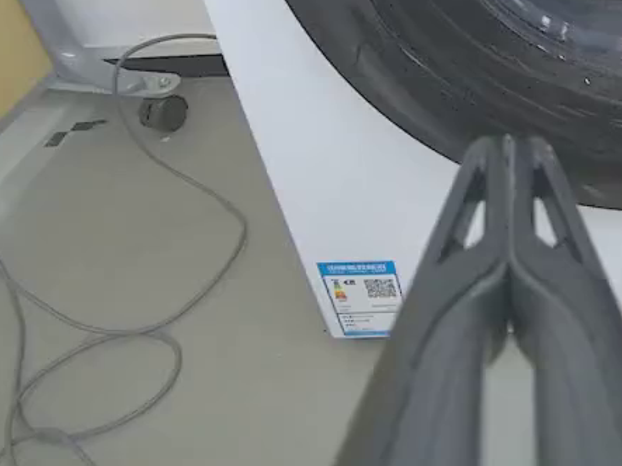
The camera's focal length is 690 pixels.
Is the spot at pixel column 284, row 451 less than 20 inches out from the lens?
No
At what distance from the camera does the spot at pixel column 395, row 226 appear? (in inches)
About 22.6 inches from the camera.
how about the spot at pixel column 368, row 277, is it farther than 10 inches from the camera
Yes
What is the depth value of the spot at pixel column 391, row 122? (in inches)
Depth: 18.1 inches.
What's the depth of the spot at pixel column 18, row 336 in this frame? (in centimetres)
Its depth is about 89.3 centimetres.
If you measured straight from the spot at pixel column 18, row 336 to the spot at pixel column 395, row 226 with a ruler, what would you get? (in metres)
The distance is about 0.503 metres.
